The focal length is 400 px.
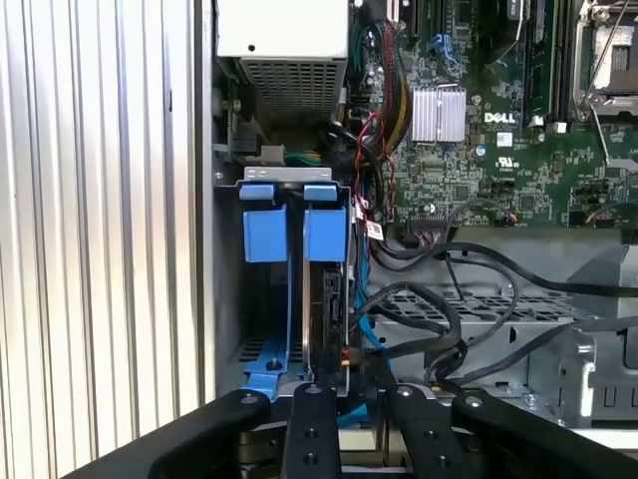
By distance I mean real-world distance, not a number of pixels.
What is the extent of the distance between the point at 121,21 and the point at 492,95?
32.3cm

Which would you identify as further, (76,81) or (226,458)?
(76,81)

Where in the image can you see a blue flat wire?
(367, 330)

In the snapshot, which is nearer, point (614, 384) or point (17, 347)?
point (614, 384)

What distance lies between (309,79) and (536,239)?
265 millimetres

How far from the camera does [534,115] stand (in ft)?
1.052

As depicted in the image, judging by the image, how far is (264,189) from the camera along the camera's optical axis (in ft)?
0.646

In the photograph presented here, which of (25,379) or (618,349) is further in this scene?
(25,379)

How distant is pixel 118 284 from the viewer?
34.8 centimetres

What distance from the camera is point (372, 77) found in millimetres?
323

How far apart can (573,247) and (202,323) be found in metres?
0.337

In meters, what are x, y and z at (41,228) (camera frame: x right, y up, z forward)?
(-0.244, 0.015, 0.344)

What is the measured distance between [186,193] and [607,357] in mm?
346

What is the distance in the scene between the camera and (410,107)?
271mm

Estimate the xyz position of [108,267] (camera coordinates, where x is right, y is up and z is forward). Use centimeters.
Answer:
(-18.6, -2.0, 34.7)

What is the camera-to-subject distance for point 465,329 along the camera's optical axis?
268mm

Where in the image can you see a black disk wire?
(423, 345)

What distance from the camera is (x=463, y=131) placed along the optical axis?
32.9 centimetres

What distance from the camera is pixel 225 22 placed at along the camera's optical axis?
183 millimetres
